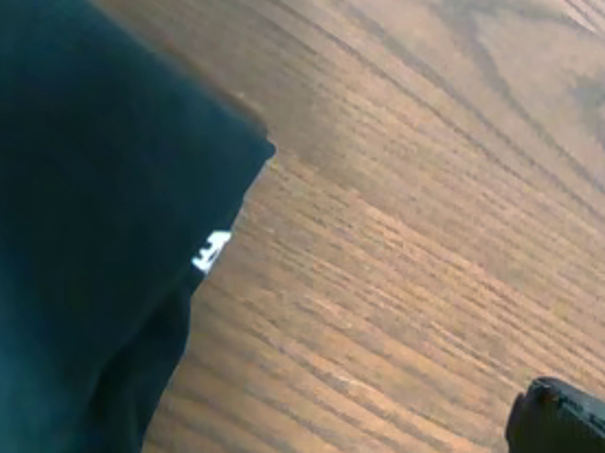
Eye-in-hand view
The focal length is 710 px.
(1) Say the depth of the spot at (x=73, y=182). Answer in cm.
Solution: 23.0
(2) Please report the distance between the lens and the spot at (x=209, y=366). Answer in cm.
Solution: 27.7
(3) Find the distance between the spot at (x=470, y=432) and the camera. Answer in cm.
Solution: 32.9
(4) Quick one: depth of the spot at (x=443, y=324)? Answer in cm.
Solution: 32.9
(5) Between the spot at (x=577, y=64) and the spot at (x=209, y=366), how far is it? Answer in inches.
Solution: 9.7
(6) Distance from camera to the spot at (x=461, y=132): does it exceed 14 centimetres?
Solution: yes
